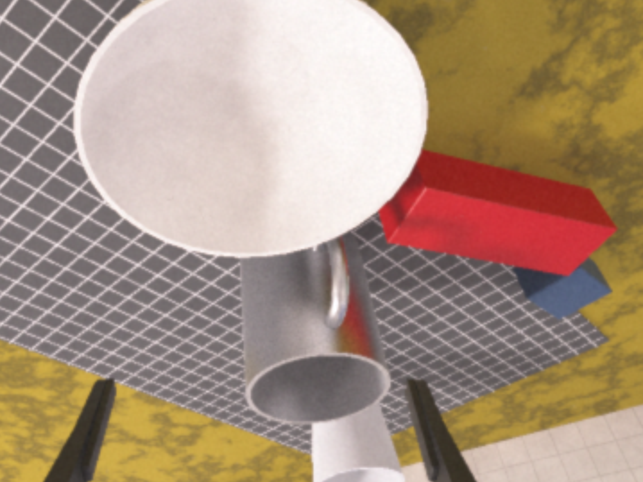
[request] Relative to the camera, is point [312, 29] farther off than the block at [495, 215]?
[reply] No
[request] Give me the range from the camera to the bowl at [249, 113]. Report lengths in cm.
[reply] 33.6
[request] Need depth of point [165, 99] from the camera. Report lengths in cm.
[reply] 31.8
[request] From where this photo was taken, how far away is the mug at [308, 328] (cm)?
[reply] 35.4
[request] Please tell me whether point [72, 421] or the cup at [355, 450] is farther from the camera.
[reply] point [72, 421]
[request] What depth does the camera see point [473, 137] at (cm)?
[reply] 38.2
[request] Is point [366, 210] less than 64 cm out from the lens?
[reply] Yes
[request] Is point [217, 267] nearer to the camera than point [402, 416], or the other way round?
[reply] point [217, 267]
